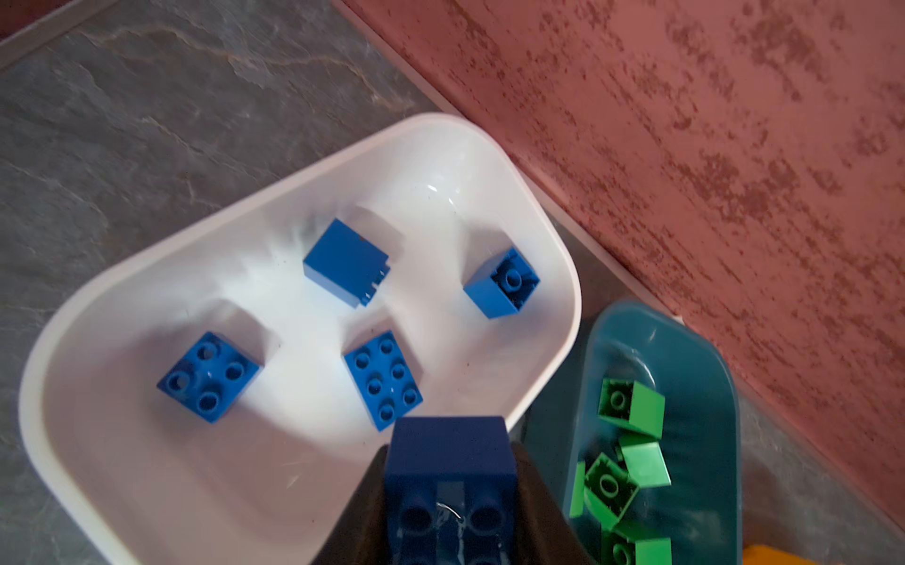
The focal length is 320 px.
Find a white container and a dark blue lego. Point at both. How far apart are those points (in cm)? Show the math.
White container: pixel (174, 489), depth ≈ 14.2 cm
Dark blue lego: pixel (344, 262), depth ≈ 18.6 cm
Gap in the image plane ≈ 11.5 cm
Depth gap = 18.6 - 14.2 = 4.4 cm
Straight-line distance = sqrt(gap in the image plane^2 + depth gap^2) = sqrt(11.5^2 + 4.4^2) = 12.3 cm
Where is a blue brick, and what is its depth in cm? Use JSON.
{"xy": [209, 377], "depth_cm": 16.0}
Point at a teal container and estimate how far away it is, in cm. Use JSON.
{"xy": [636, 346], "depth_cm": 28.5}
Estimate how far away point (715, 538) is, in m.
0.236
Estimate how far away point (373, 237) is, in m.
0.227
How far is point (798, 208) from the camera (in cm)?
22.3
